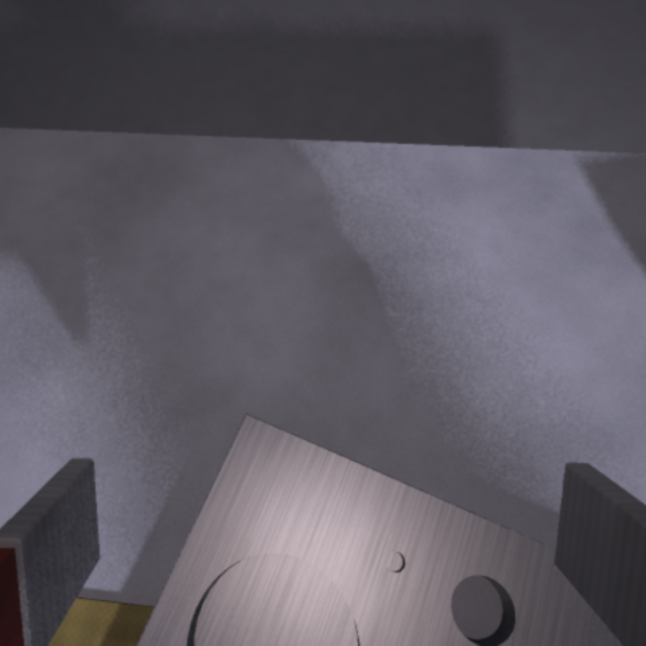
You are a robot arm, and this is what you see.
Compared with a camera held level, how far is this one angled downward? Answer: 66 degrees
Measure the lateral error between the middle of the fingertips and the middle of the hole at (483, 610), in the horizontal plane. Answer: 5.1 centimeters
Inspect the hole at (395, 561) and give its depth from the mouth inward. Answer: 0.6 centimeters
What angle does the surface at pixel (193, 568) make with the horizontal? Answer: 0 degrees
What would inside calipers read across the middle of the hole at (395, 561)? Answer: 0.6 centimeters
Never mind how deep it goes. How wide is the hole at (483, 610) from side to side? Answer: 1.8 centimeters
